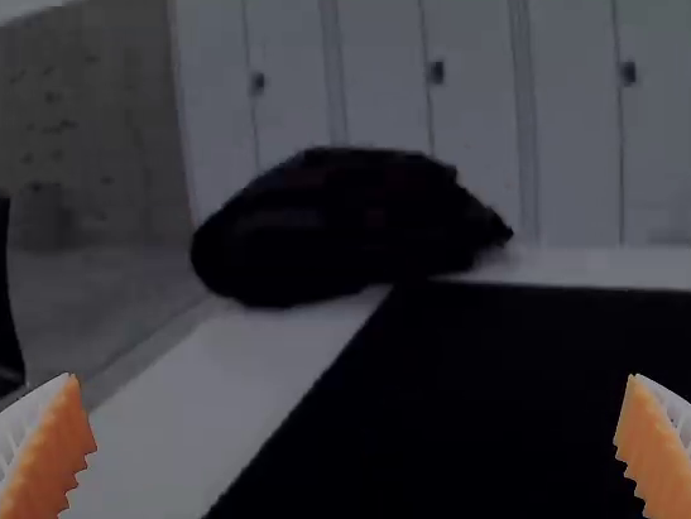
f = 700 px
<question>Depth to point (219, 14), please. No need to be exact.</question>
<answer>Roughly 145in from the viewpoint.</answer>
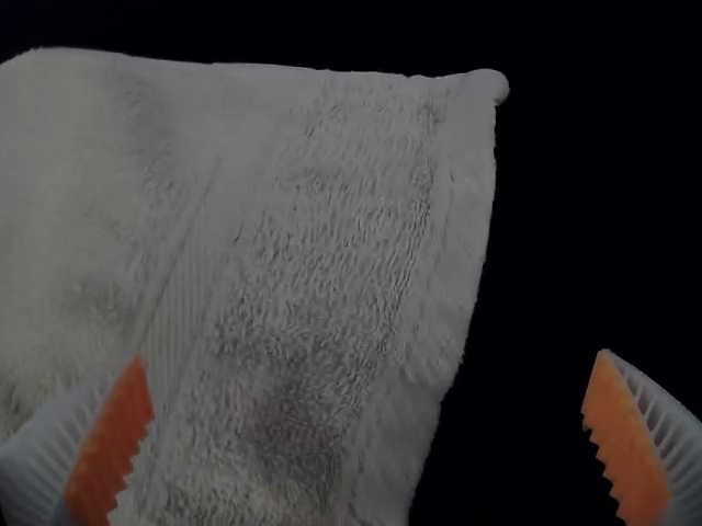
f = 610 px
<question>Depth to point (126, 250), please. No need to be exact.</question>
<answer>Roughly 7in from the viewpoint.</answer>
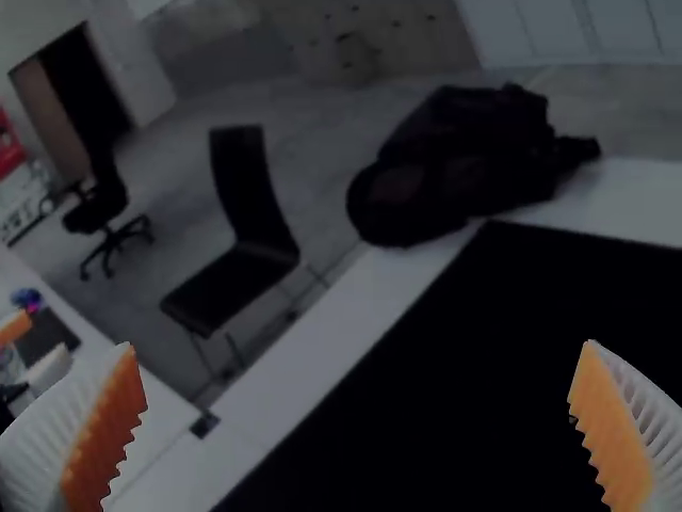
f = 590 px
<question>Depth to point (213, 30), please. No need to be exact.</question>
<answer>Roughly 229in from the viewpoint.</answer>
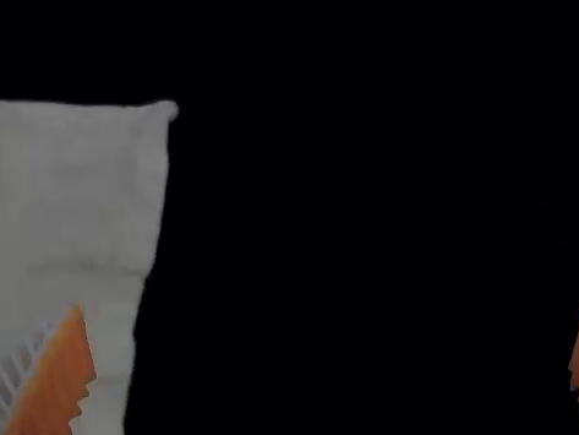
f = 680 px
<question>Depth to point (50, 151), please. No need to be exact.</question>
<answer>Roughly 12in from the viewpoint.</answer>
